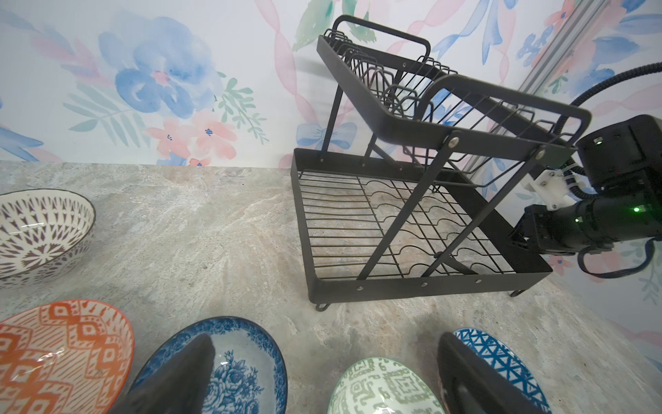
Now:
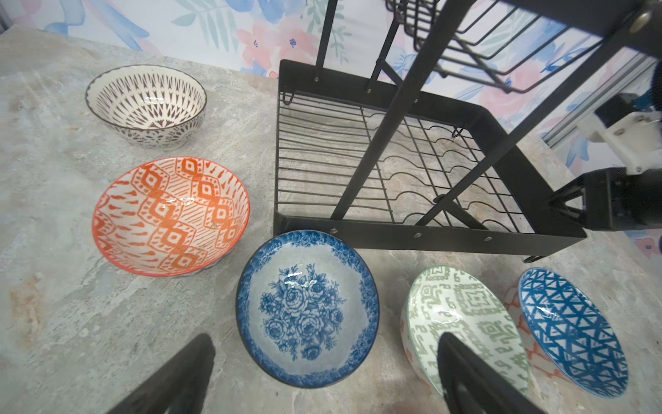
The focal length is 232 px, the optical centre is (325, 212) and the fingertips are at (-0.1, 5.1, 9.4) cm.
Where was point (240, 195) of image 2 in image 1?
[126, 333]
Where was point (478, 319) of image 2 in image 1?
[412, 408]
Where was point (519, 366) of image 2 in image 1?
out of view
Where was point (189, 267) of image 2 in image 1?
out of view
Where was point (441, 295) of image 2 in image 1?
[373, 386]
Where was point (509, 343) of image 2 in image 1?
out of view
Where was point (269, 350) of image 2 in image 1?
out of view
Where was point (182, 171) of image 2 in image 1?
[51, 319]
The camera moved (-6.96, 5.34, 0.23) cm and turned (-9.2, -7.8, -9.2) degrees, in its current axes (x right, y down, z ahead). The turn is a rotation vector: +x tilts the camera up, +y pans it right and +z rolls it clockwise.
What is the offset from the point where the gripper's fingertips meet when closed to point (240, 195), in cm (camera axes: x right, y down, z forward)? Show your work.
Match in image 1: (126, 333)
Lens distortion: small
With the camera's turn undone = (126, 333) rotated by (9.2, 7.8, 9.2) degrees = (173, 255)
Shift in x = 173 − 240 = -67 px
Pixels from centre = 173 − 325 = -152 px
Depth = (focal length × move right − pixels from centre × move ahead) / shift = (232 × (-6.96) − (-152) × 0.23) / (-67) = (-1614.72 − (-34.96)) / (-67) = -1579.76 / (-67) = 23.6 cm
Right of the camera = (x − centre x) × depth / focal length = (240 − 325) × 23.6 / 232 = -8.6 cm
Down from the camera = (y − centre y) × depth / focal length = (195 − 212) × 23.6 / 232 = -1.7 cm
Offset = (right, down, depth) − fingertips = (-8.6, -1.7, 23.6) − (-0.1, 5.1, 9.4) = (-8.5, -6.8, 14.2) cm
Between the fingers? no
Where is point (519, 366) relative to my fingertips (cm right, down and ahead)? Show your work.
Match in image 1: out of view, so can't triangulate
Depth ≈ 21.1 cm
Right of the camera ≈ 17.7 cm
Down from the camera ≈ 13.1 cm
Offset = (right, down, depth) − fingertips = (17.7, 13.1, 21.1) − (-0.1, 5.1, 9.4) = (17.8, 8.0, 11.7) cm
Between the fingers? no
